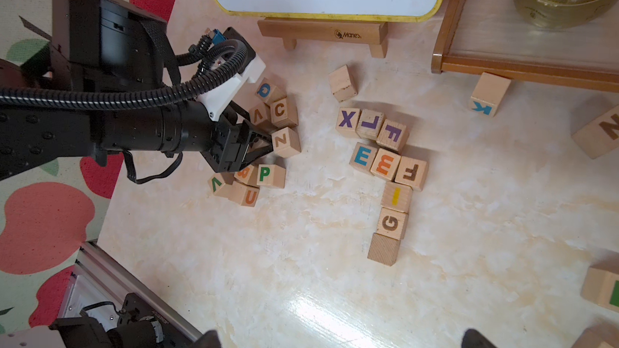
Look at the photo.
(1) With pixel rows counted downward from the top edge, which has the larger row number, the orange-lettered block at column 385, row 167 or the cube at column 612, row 290?
A) the orange-lettered block B) the cube
Solution: B
(2) Should a stitched panorama frame go on the right or left edge to reveal more space on the side of the gripper opposite the cube at column 612, row 290?
A) right B) left
Solution: B
(3) If I widen the canvas only on the side opposite where the cube at column 612, row 290 lies relative to the gripper, do I extend the left or right edge?
A) left B) right
Solution: A
